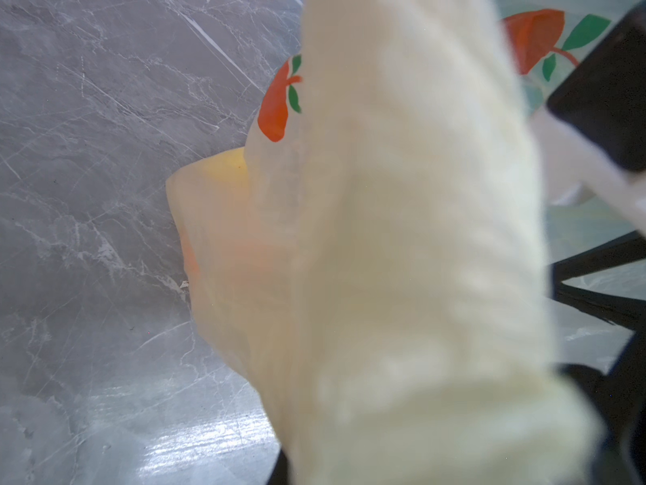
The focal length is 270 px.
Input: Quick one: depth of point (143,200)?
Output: 24.9 cm
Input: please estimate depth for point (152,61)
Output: 27.3 cm
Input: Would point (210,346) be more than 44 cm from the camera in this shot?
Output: no
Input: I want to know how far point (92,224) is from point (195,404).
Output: 17.2 cm
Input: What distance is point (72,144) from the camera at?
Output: 23.9 cm
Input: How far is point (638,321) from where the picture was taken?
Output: 13.8 cm
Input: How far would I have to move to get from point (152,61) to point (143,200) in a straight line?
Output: 14.0 cm
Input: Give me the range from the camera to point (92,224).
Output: 23.3 cm
